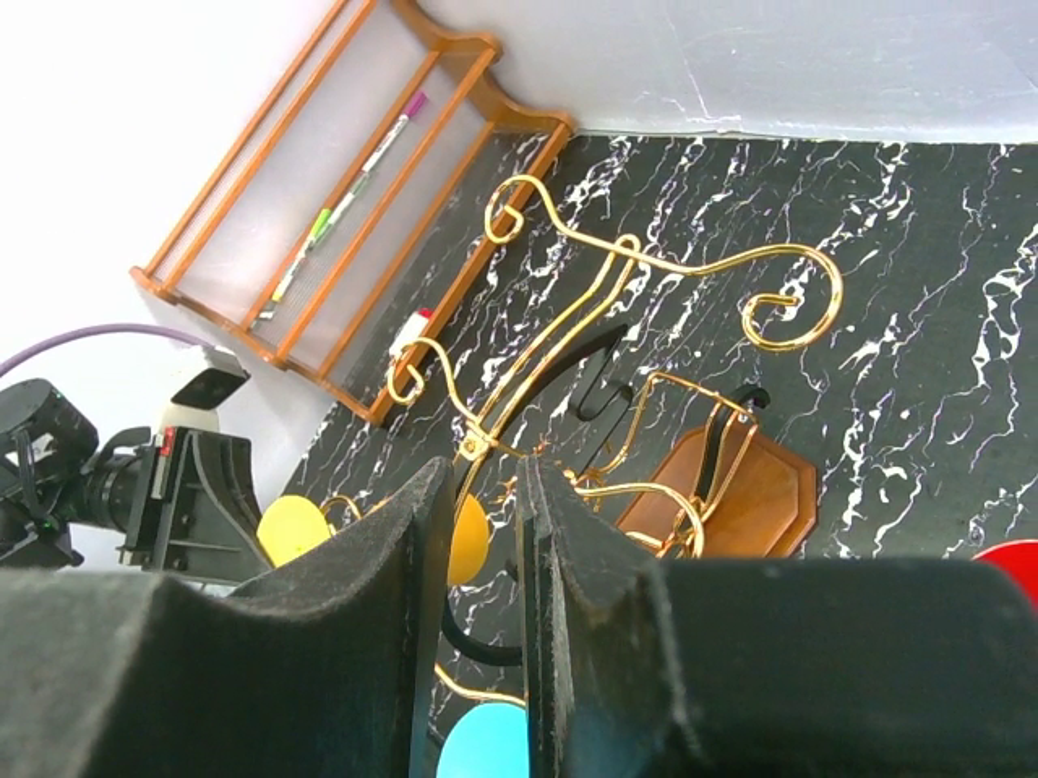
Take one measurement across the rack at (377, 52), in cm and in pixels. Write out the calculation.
True size ≈ 33.4 cm
Edges: (252, 119), (481, 270)
Size in pixels = √((481 − 252)² + (270 − 119)²) = 274 px
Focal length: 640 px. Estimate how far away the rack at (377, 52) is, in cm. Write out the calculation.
Distance from the camera = focal length × true size / size in pixels = 640 × 33.4 / 274 = 78.0 cm
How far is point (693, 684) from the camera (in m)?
0.04
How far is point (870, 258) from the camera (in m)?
0.56
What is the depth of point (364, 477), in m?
0.83
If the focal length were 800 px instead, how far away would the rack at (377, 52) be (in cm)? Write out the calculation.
Distance from the camera = focal length × true size / size in pixels = 800 × 33.4 / 274 = 97.5 cm
